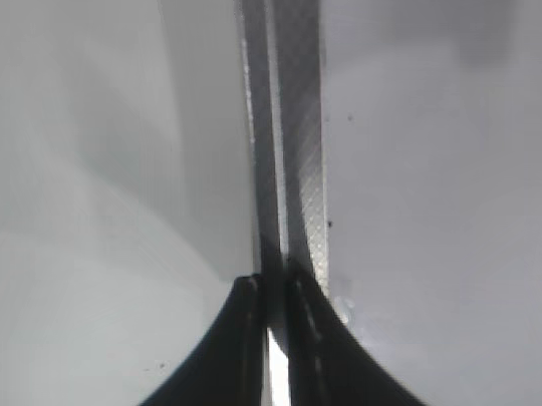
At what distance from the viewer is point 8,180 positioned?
11.1 centimetres

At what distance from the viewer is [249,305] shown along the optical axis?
10.0cm

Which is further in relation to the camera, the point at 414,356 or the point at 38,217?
the point at 414,356

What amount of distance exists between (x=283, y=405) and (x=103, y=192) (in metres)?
0.075

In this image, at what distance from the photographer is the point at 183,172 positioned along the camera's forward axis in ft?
0.375

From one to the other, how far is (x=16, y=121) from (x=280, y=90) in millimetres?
58

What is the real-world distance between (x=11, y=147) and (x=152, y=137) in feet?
0.100

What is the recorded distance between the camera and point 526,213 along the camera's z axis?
0.407 feet

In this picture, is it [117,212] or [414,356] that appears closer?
[117,212]

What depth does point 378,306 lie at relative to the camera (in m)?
0.131

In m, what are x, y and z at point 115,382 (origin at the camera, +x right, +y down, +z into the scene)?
(-0.042, 0.048, 0.135)

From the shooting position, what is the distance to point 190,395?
0.071m

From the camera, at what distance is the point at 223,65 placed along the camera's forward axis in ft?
0.350

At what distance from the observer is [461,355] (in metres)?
0.139

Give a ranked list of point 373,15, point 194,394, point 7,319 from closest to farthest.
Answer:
point 194,394, point 373,15, point 7,319

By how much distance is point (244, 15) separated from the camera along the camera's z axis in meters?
0.103

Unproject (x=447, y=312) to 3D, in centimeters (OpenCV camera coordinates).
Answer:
(4.7, 2.9, 13.3)

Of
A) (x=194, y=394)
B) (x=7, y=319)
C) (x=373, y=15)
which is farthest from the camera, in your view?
(x=7, y=319)

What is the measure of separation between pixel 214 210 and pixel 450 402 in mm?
89

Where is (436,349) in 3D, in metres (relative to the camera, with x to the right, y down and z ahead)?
(0.045, 0.040, 0.137)

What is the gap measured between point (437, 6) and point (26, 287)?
11.4cm

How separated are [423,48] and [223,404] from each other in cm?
8.1

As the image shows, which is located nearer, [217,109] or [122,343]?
[217,109]
